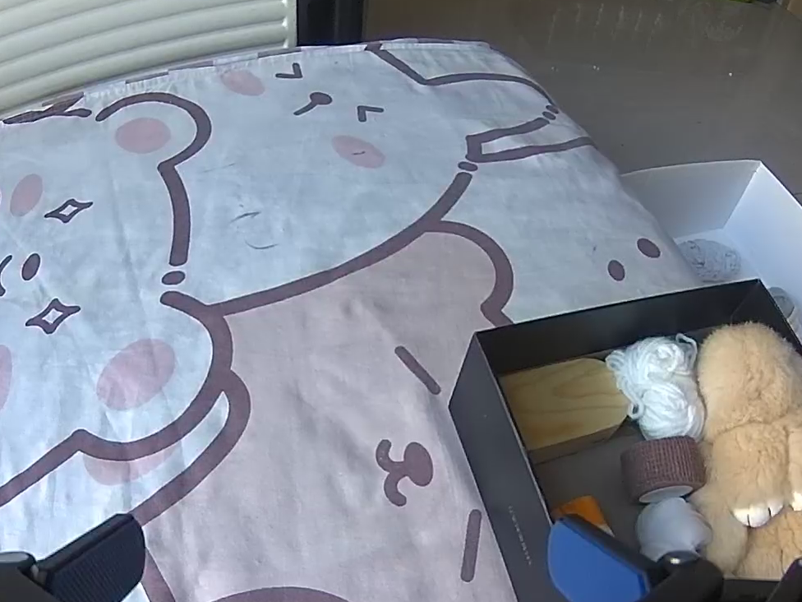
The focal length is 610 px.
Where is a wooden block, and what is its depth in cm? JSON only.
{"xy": [569, 406], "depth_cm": 30.6}
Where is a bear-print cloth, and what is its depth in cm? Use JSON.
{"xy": [199, 298], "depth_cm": 36.8}
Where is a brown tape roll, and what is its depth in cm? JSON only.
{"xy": [660, 469], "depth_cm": 27.8}
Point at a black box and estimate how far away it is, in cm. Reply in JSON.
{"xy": [500, 465], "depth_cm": 27.0}
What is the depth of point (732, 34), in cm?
107.2
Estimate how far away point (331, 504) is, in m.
0.303
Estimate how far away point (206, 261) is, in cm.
38.4
